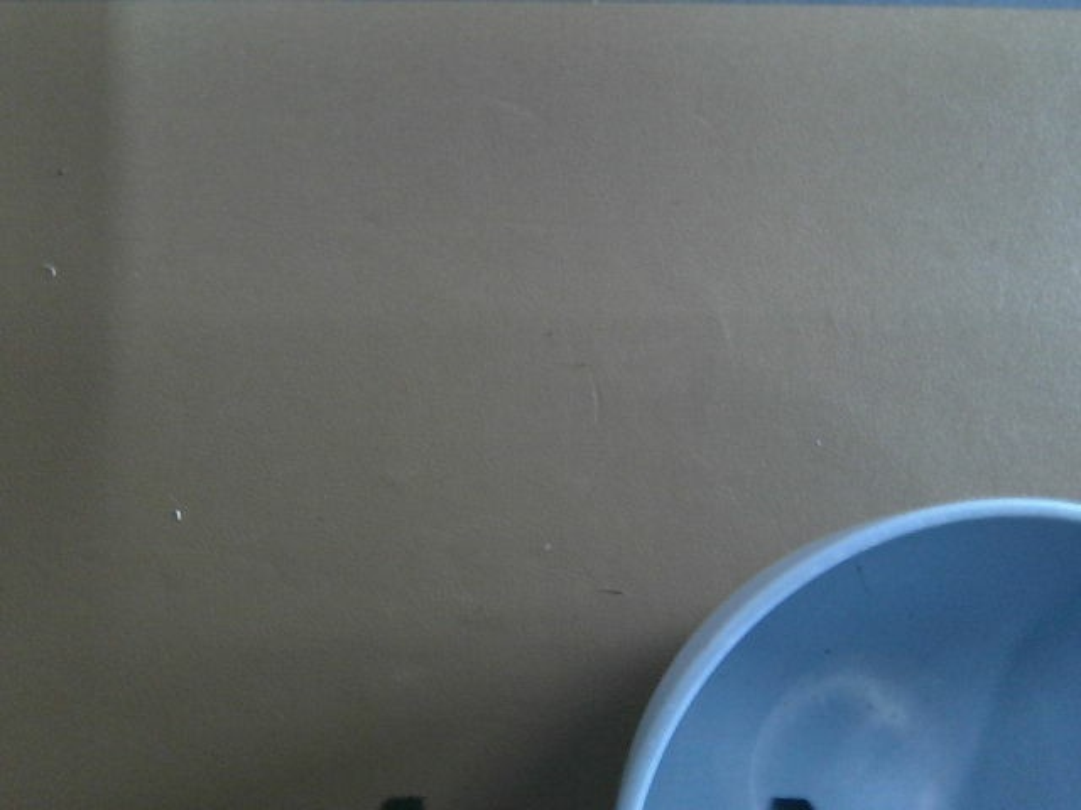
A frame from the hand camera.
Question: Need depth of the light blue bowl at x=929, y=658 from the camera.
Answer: around 18 centimetres

